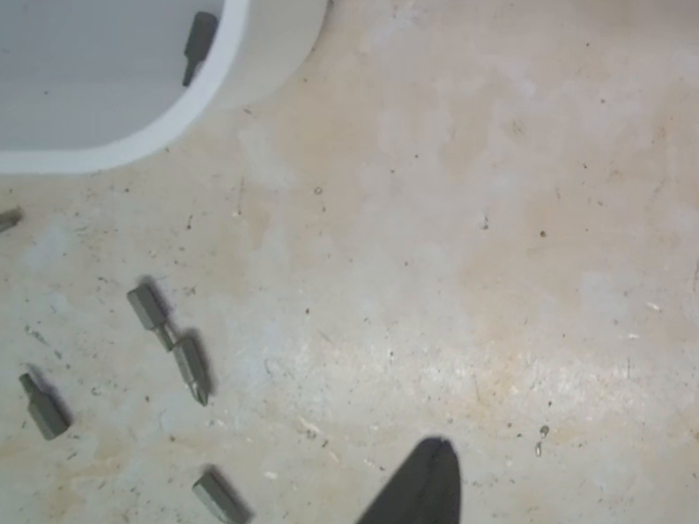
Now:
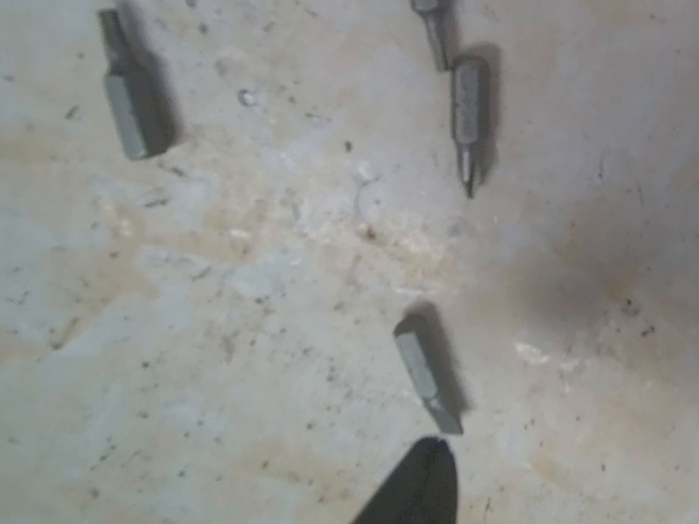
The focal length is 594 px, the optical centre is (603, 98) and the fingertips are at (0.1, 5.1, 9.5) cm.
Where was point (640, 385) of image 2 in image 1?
[333, 474]
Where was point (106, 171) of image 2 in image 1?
[46, 447]
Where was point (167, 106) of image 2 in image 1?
[63, 407]
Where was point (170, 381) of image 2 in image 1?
out of view
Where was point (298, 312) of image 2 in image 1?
[152, 489]
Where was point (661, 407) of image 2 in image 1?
[349, 483]
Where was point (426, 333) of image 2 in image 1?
[213, 481]
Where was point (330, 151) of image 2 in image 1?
[140, 404]
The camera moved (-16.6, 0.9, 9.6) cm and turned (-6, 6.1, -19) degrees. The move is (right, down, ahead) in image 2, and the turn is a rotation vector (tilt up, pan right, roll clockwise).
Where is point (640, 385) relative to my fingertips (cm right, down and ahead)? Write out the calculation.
Same point in image 1: (333, 474)
Lens distortion: small
Without the rotation = (333, 474) rotated by (6, -6.1, 19) degrees = (168, 297)
Shift in x = 168 - 640 = -472 px
Pixels from centre = 168 - 603 = -435 px
Depth = (focal length * move right - pixels from centre * move ahead) / shift = (594 * (-16.6) - (-435) * 9.6) / (-472) = (-9860.4 - (-4176)) / (-472) = -5684.4 / (-472) = 12.0 cm
Right of the camera ≈ 0.7 cm
Down from the camera ≈ 5.4 cm
From the fingertips = (right, down, depth) - fingertips = (0.7, 5.4, 12.0) - (0.1, 5.1, 9.5) = (0.6, 0.3, 2.5) cm
If I closed now, would that point be between the fingertips? no
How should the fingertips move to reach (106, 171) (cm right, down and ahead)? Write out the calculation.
Same point in image 1: (46, 447)
Lens distortion: small
Without the rotation = (46, 447) rotated by (6, -6.1, 19) degrees = (-143, 184)
Shift in x = -143 - 106 = -249 px
Pixels from centre = -143 - 603 = -746 px
Depth = (focal length * move right - pixels from centre * move ahead) / shift = (594 * (-16.6) - (-746) * 9.6) / (-249) = (-9860.4 - (-7161.6)) / (-249) = -2698.8 / (-249) = 10.8 cm
Right of the camera = (x - centre x) * depth / focal length = (106 - 603) * 10.8 / 594 = -9.0 cm
Down from the camera = (y - centre y) * depth / focal length = (171 - 98) * 10.8 / 594 = 1.3 cm
From the fingertips = (right, down, depth) - fingertips = (-9.0, 1.3, 10.8) - (0.1, 5.1, 9.5) = (-9.1, -3.8, 1.3) cm
If I closed now, would that point be between the fingertips? no
